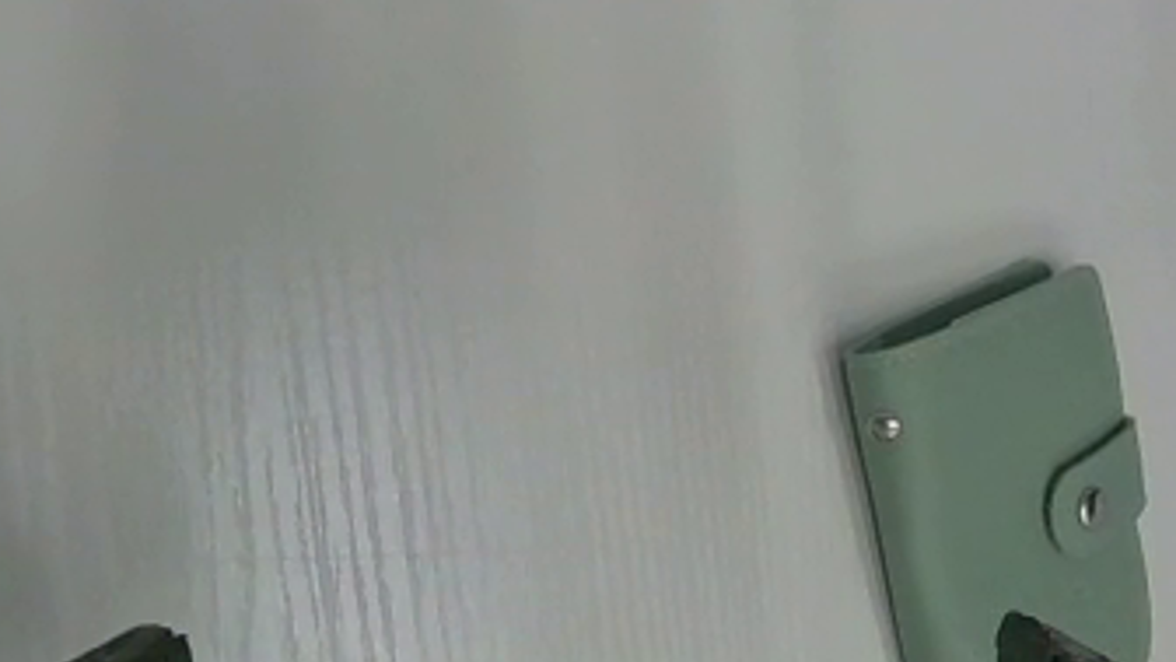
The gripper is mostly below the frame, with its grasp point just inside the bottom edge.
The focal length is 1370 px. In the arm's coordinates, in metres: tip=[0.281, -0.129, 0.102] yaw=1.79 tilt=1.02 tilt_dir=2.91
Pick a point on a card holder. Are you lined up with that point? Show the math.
Card holder: at (999, 446)
Spot straight below the gripper: (286, 603)
Error right in the picture ≈ 0.159 m
Error up in the picture ≈ 0.027 m
Picture right, in the arm's axes = (cos(yaw), sin(yaw)) = (cos(1.79), sin(1.79)) = (-0.217, 0.976)
Picture up, in the arm's axes = (-sin(yaw), cos(yaw)) = (-0.976, -0.217)
Move = error right · picture right + error up · picture up = 0.159 · (-0.217, 0.976) + 0.027 · (-0.976, -0.217) = (-0.061, 0.149) m
Goal = tip + move = (0.281, -0.129) + (-0.061, 0.149) = (0.220, 0.020) m
Distance to move = √((-0.061)² + 0.149²) = 0.161 m
Lined up (within 0.02 m)? 0.161 ≥ 0.02, so no
